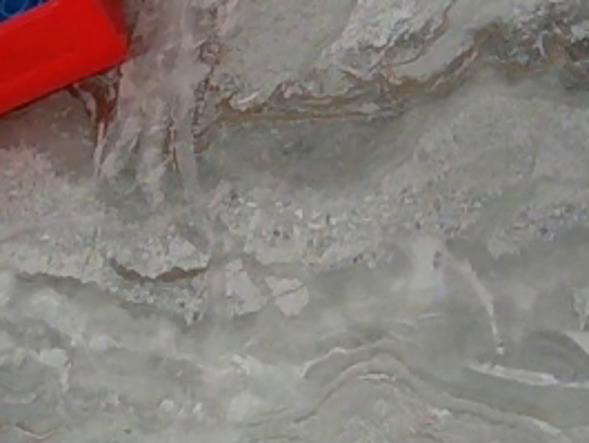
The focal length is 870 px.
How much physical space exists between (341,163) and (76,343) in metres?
0.11

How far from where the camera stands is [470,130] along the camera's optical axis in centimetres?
27.8

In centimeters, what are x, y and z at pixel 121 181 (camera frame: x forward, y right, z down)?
(32.7, -6.4, -1.5)

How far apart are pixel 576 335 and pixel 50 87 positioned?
0.670 ft

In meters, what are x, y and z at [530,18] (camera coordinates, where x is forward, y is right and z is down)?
(0.281, 0.078, -0.067)

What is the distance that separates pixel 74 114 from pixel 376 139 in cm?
12.9

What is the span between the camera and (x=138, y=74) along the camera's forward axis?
339 mm

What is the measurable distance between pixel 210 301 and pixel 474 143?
0.10 meters

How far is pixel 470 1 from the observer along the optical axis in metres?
0.29

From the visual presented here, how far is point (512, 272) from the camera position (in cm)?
25.9

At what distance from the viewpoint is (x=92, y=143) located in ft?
1.11

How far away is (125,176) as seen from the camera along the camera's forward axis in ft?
1.07

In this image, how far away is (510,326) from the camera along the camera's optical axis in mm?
254

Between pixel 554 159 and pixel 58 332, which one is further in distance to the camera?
pixel 58 332

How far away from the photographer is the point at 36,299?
0.33 meters

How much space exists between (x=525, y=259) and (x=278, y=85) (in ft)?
0.36

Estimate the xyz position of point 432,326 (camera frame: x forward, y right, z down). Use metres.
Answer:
(0.263, 0.042, 0.032)

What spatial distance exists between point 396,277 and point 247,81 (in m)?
0.10

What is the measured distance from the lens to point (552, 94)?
27.0 centimetres
